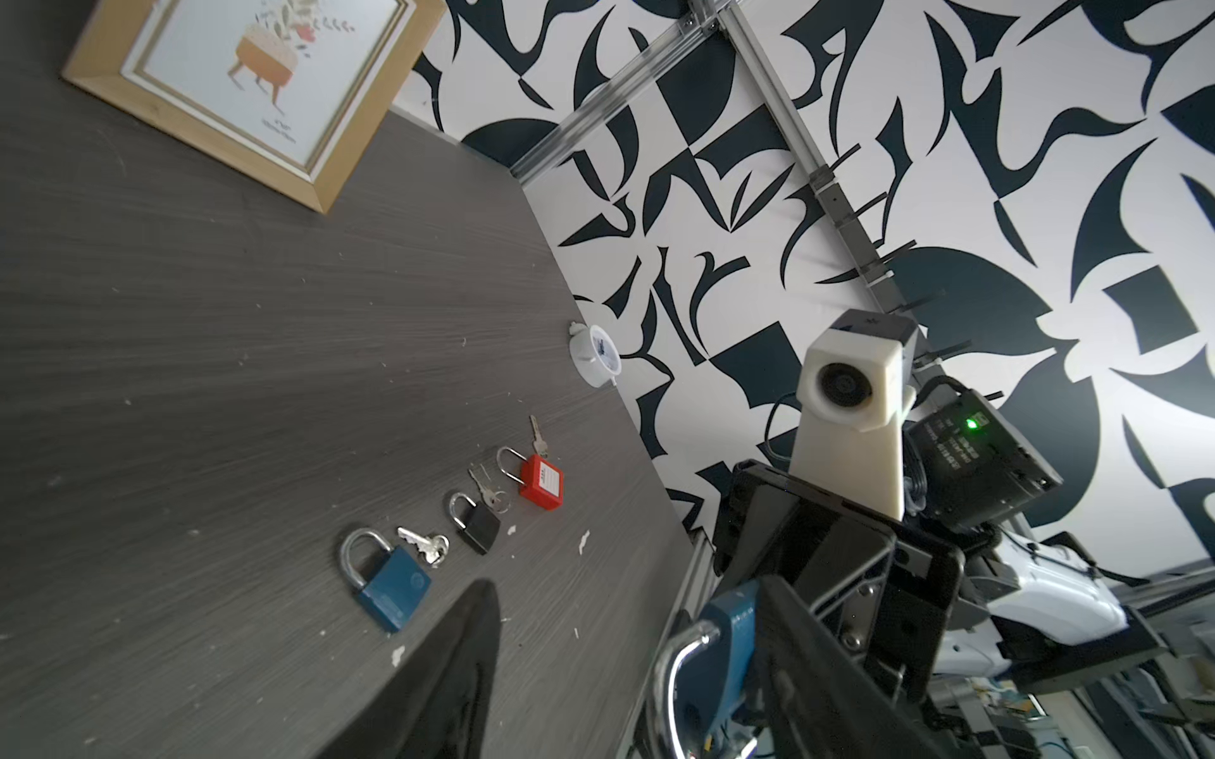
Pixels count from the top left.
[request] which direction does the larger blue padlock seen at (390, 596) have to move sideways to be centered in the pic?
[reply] right
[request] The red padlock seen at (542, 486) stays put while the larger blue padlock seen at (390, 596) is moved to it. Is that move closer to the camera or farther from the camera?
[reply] farther
